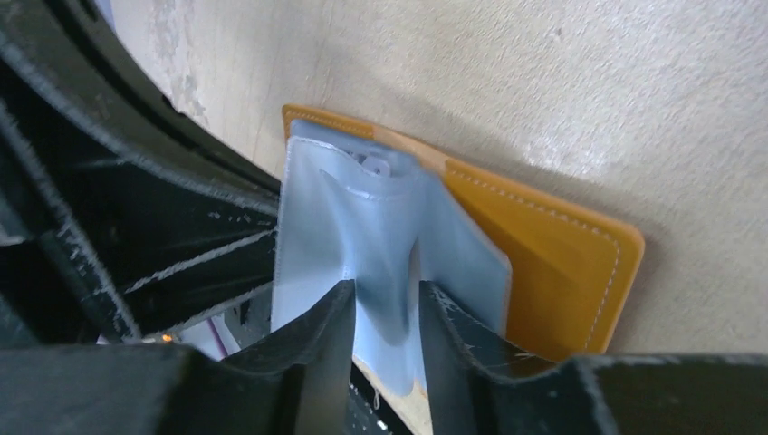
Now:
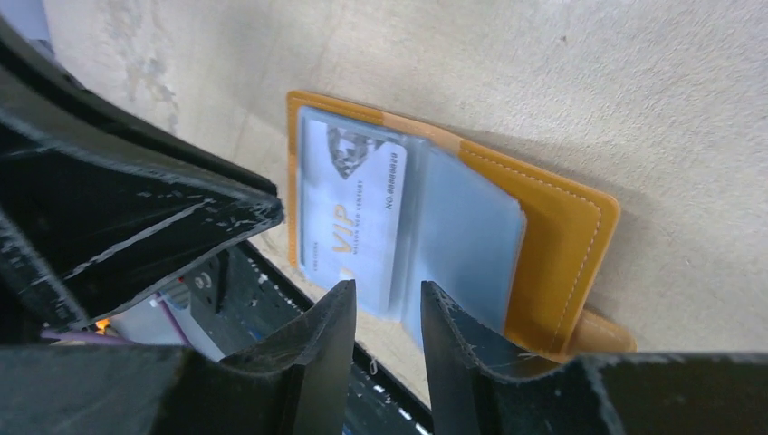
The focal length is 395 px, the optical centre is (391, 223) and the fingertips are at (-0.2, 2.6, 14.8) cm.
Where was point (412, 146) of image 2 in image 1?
[396, 163]
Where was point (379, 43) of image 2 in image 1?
[366, 49]
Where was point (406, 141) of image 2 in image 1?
[391, 157]
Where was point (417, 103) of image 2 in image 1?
[405, 115]
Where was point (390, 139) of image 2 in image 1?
[375, 153]
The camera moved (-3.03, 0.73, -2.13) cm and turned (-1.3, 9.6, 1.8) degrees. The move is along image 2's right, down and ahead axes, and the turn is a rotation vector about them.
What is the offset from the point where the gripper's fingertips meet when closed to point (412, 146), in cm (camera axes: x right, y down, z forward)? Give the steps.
In image 1: (396, 163)
Lens distortion: small
Without the rotation = (396, 163) rotated by (1.3, -9.6, -1.8) degrees = (327, 154)
Parallax in x = 327 − 412 = -85 px
Pixels from centre = 327 − 391 = -64 px
Depth = (focal length × move right − pixels from centre × move ahead) / parallax = (395 × (-3.03) − (-64) × (-2.13)) / (-85) = (-1196.85 − 136.32) / (-85) = -1333.17 / (-85) = 15.7 cm
Right of the camera = (x − centre x) × depth / focal length = (412 − 391) × 15.7 / 395 = 0.8 cm
Down from the camera = (y − centre y) × depth / focal length = (146 − 223) × 15.7 / 395 = -3.1 cm
Offset = (right, down, depth) − fingertips = (0.8, -3.1, 15.7) − (-0.2, 2.6, 14.8) = (1.0, -5.7, 0.9) cm
Would the fingertips close on that exact spot? no
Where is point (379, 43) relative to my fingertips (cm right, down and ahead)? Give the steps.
In image 1: (366, 49)
Lens distortion: small
Without the rotation = (366, 49) rotated by (1.3, -9.6, -1.8) degrees = (292, 35)
Parallax in x = 292 − 379 = -87 px
Pixels from centre = 292 − 391 = -99 px
Depth = (focal length × move right − pixels from centre × move ahead) / parallax = (395 × (-3.03) − (-99) × (-2.13)) / (-87) = (-1196.85 − 210.87) / (-87) = -1407.72 / (-87) = 16.2 cm
Right of the camera = (x − centre x) × depth / focal length = (379 − 391) × 16.2 / 395 = -0.5 cm
Down from the camera = (y − centre y) × depth / focal length = (43 − 223) × 16.2 / 395 = -7.4 cm
Offset = (right, down, depth) − fingertips = (-0.5, -7.4, 16.2) − (-0.2, 2.6, 14.8) = (-0.3, -10.0, 1.4) cm
Would the fingertips close on that exact spot? no
